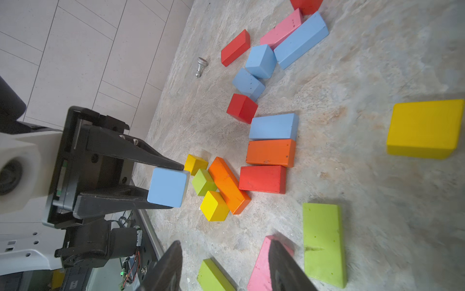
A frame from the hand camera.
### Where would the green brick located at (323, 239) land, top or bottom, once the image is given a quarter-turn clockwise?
bottom

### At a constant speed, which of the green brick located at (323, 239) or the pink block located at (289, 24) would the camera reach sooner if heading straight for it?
the green brick

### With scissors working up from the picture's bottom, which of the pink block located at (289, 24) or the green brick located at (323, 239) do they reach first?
the green brick

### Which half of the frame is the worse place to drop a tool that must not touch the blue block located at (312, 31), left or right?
right

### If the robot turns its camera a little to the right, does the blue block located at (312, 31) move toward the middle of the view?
yes

